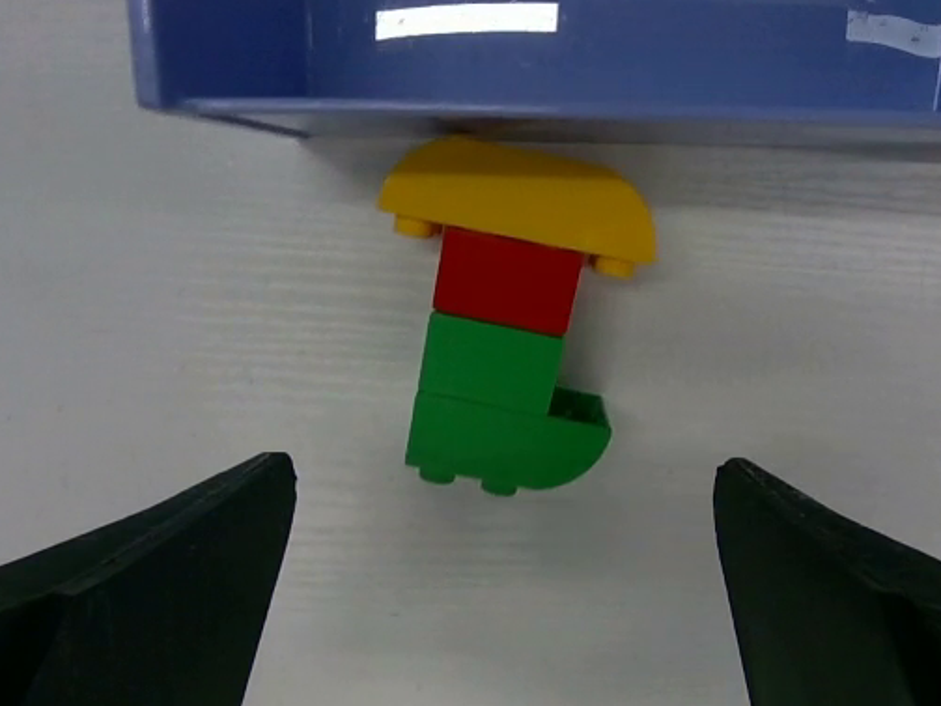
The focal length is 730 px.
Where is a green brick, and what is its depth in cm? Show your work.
Location: (484, 363)
Edge pixels: (425, 351), (555, 378)
Apparent span = √((555 − 425)² + (378 − 351)²) = 133 px
Physical span ≈ 3.0 cm
Depth = focal length × physical span / apparent span = 730 × 3.0 / 133 = 16.5 cm
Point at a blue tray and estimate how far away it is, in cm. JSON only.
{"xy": [630, 32], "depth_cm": 17.6}
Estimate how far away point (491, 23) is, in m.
0.18
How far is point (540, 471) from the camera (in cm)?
17.3
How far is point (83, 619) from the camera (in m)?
0.08
